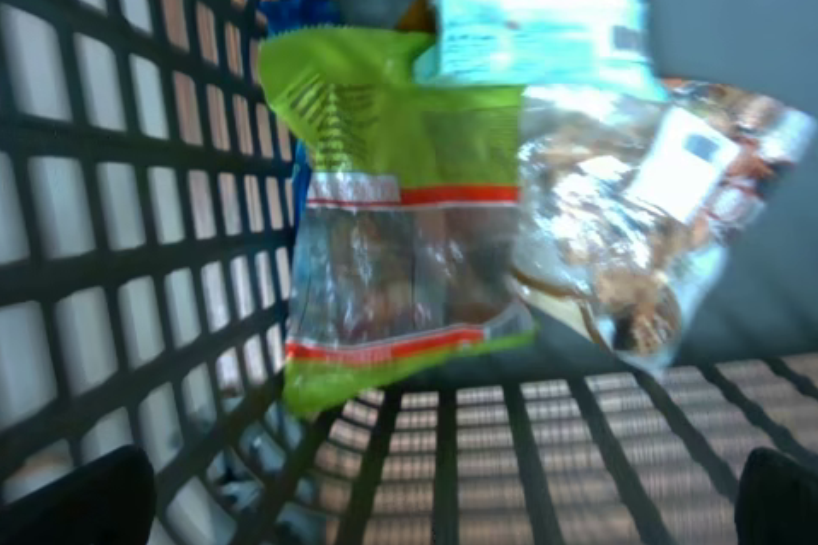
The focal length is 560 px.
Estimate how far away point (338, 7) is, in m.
0.30
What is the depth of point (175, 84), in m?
0.20
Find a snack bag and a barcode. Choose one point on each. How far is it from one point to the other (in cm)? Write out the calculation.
Snack bag: pixel (407, 304), depth ≈ 26.2 cm
Barcode: pixel (699, 146), depth ≈ 29.0 cm
Offset in the image plane ≈ 17.3 cm
Depth offset = 29.0 - 26.2 = 2.8 cm
Total distance = √(offset in the image plane² + depth offset²) = √(17.3² + 2.8²) = 17.5 cm
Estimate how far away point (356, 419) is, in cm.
28.5
